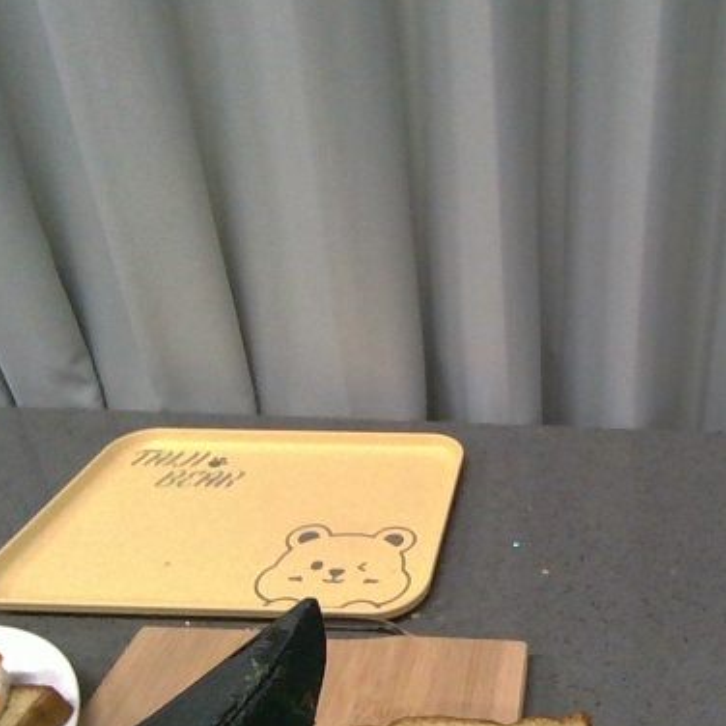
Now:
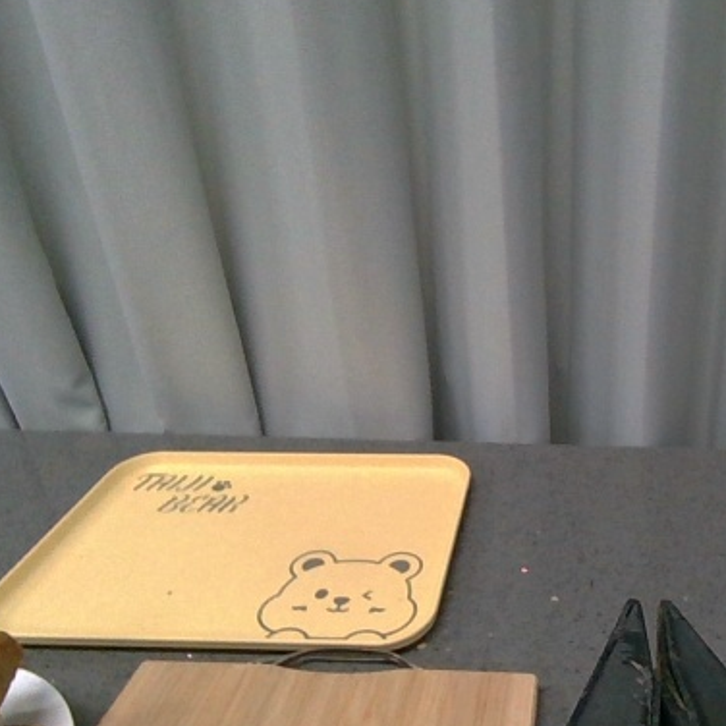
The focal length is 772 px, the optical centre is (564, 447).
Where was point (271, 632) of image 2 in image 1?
[267, 601]
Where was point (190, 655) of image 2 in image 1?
[187, 622]
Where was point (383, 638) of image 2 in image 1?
[377, 607]
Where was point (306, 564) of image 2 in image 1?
[301, 537]
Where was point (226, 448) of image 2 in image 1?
[223, 426]
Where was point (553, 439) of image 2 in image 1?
[545, 420]
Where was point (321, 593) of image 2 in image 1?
[316, 565]
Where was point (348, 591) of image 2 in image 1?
[343, 563]
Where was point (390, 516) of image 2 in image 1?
[385, 493]
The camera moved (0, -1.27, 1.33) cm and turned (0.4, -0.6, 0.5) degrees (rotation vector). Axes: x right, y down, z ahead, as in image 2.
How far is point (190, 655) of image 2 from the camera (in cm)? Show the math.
Match in image 1: (187, 622)
Lens distortion: small
With the camera's turn undone = (187, 622) rotated by (-0.4, 0.6, -0.5) degrees = (198, 630)
Parallax in y = 630 - 655 = -25 px
Pixels from centre = 630 - 447 = 183 px
Depth = (focal length * move down - pixels from centre * move ahead) / parallax = (772 * (-1.27) - 183 * 1.33) / (-25) = (-980.44 - 243.39) / (-25) = -1223.83 / (-25) = 49.0 cm
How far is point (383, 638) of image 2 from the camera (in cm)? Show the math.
Match in image 1: (377, 607)
Lens distortion: small
With the camera's turn undone = (377, 607) rotated by (-0.4, 0.6, -0.5) degrees = (387, 614)
Parallax in y = 614 - 638 = -24 px
Pixels from centre = 614 - 447 = 167 px
Depth = (focal length * move down - pixels from centre * move ahead) / parallax = (772 * (-1.27) - 167 * 1.33) / (-24) = (-980.44 - 222.11) / (-24) = -1202.55 / (-24) = 50.1 cm
